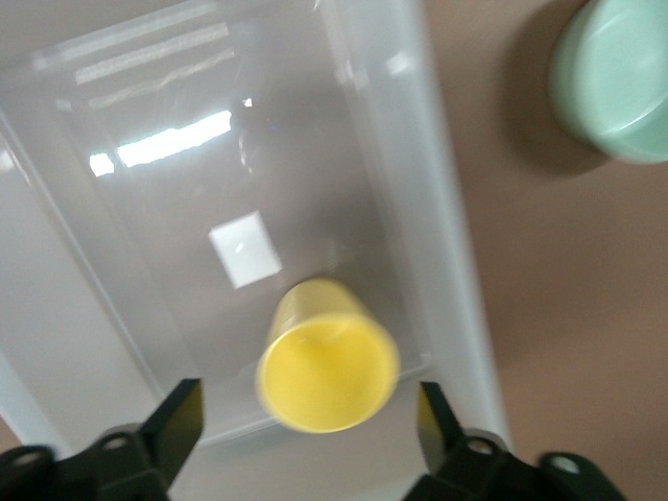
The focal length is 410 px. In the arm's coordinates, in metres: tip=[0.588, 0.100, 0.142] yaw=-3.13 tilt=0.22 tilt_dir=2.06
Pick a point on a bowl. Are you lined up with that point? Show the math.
Bowl: at (609, 68)
Where the gripper would land: (303, 287)
Offset right in the image ≈ 0.214 m
Offset up in the image ≈ 0.148 m
Image right, in the arm's axes = (cos(yaw), sin(yaw)) = (cos(-3.13), sin(-3.13)) = (-1.000, -0.012)
Image up, in the arm's axes = (-sin(yaw), cos(yaw)) = (0.012, -1.000)
Move = offset right · image right + offset up · image up = 0.214 · (-1.000, -0.012) + 0.148 · (0.012, -1.000) = (-0.212, -0.151) m
Target = tip + move = (0.588, 0.100) + (-0.212, -0.151) = (0.376, -0.051) m
Length of the move = √((-0.212)² + (-0.151)²) = 0.260 m
Lined up (within 0.02 m)? 0.260 ≥ 0.02, so no
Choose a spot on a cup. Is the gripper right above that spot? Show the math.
Cup: at (328, 370)
Where the gripper would land: (303, 287)
Offset right in the image ≈ 0.013 m
Offset up in the image ≈ -0.048 m
Image right, in the arm's axes = (cos(yaw), sin(yaw)) = (cos(-3.13), sin(-3.13)) = (-1.000, -0.012)
Image up, in the arm's axes = (-sin(yaw), cos(yaw)) = (0.012, -1.000)
Move = offset right · image right + offset up · image up = 0.013 · (-1.000, -0.012) + (-0.048) · (0.012, -1.000) = (-0.014, 0.048) m
Target = tip + move = (0.588, 0.100) + (-0.014, 0.048) = (0.574, 0.148) m
Length of the move = √((-0.014)² + 0.048²) = 0.050 m
Lined up (within 0.02 m)? 0.050 ≥ 0.02, so no
